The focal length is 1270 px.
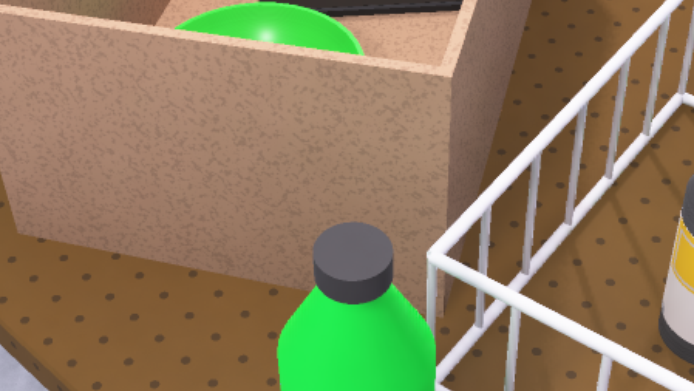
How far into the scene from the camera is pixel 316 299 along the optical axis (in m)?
0.491

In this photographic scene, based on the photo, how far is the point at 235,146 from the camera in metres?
0.652

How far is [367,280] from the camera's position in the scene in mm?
467

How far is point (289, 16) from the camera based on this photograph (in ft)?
2.767

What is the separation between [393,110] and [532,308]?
0.114 m

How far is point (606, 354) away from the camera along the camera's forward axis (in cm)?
55.3

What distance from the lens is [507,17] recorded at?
0.772m

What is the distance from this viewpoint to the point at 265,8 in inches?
33.25

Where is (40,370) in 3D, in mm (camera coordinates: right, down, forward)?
(-169, 97, 695)

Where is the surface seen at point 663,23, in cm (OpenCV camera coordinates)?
(18.0, -9.8, 73.1)

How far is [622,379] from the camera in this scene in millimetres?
671

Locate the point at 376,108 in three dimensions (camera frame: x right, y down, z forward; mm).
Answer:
(14, -41, 608)

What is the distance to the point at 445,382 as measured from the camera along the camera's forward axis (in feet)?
2.202
